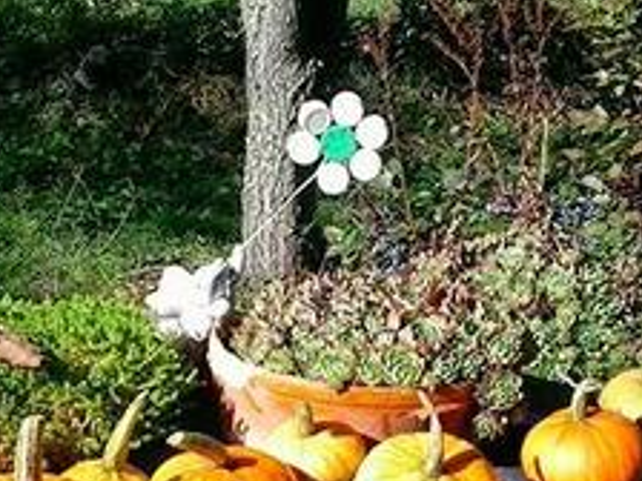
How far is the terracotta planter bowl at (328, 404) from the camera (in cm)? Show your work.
Opposite edges: (211, 377), (466, 429)
Actual size: about 38.4 cm
Apparent size = sqrt((466 - 211)^2 + (429 - 377)^2) = 260 px
Focal length: about 1630 px
Distance = focal length * actual size / apparent size = 1630 * 38.4 / 260 = 240.7 cm
